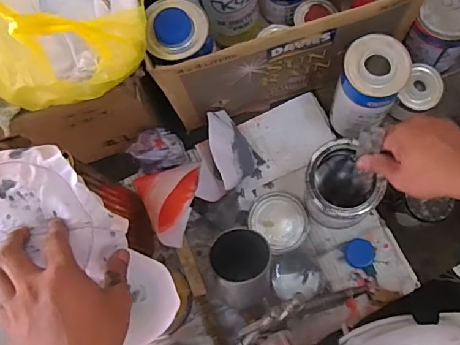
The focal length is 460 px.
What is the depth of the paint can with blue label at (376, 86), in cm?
64.8
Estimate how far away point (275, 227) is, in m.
0.71
